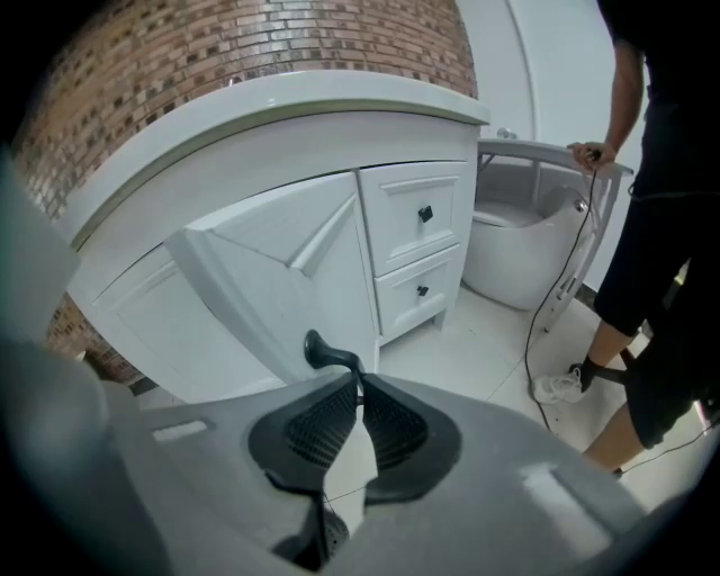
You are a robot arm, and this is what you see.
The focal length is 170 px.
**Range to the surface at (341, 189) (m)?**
around 0.250 m

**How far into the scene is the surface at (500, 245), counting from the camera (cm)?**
around 62.3 cm

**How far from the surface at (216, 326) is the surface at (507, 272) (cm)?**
around 106.3 cm

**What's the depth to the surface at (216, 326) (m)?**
around 0.272 m

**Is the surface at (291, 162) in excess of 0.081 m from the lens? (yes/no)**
yes

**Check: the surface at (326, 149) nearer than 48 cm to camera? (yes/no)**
yes

